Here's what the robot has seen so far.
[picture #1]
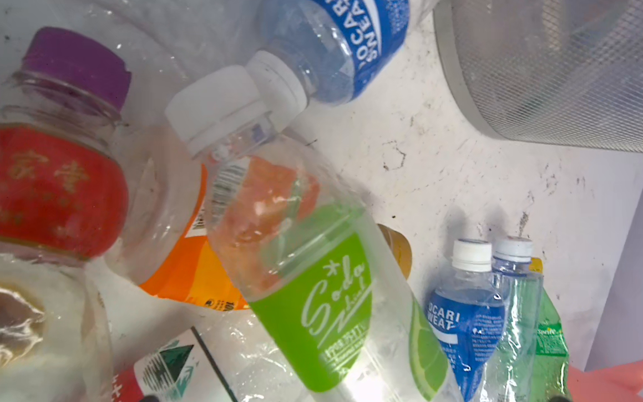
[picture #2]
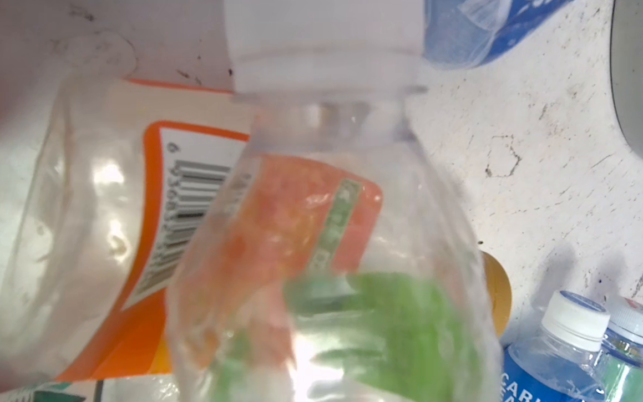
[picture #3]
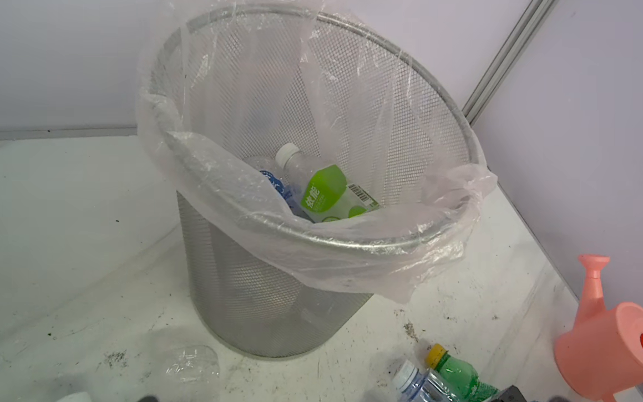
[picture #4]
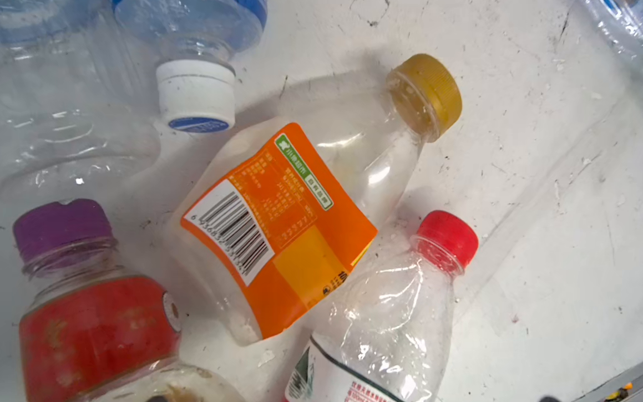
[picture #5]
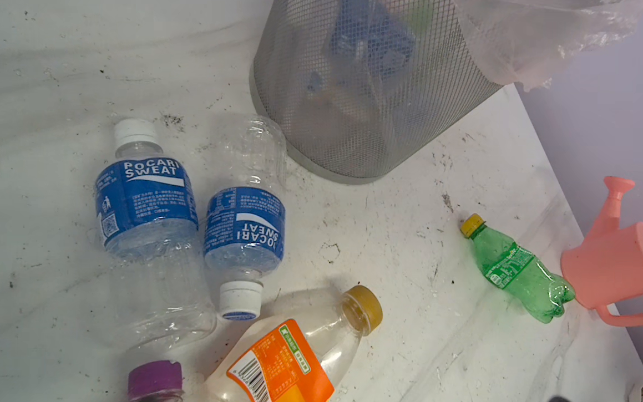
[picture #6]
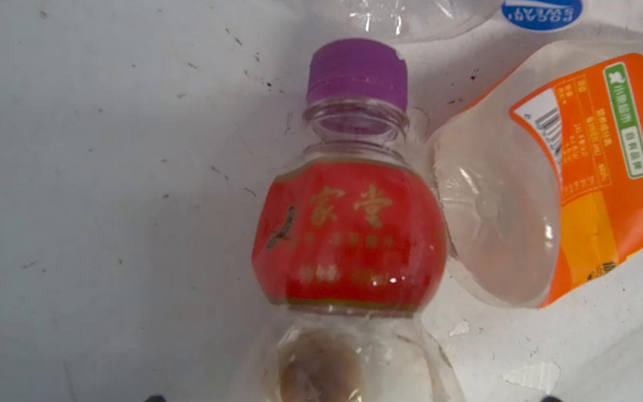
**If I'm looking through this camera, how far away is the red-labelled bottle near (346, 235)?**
About 0.089 m from the camera.

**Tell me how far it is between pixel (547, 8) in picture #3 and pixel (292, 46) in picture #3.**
approx 0.585 m

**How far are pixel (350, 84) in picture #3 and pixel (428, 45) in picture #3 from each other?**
Looks like 0.362 m.

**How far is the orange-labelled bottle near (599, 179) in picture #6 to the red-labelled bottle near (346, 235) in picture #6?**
About 0.106 m apart.

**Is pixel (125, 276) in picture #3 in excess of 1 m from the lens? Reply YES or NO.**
NO

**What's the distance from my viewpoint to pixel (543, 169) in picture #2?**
Its depth is about 0.190 m.

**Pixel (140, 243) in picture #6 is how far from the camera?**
Pixel (140, 243) in picture #6 sits about 0.126 m away.

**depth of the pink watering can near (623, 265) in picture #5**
The camera is 0.497 m from the pink watering can near (623, 265) in picture #5.

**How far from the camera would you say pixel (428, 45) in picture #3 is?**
Roughly 0.692 m.

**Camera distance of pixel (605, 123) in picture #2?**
I'd say 0.199 m.

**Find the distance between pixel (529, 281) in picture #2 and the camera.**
Approximately 0.217 m.

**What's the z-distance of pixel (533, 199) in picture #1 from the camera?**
Looks like 0.398 m.

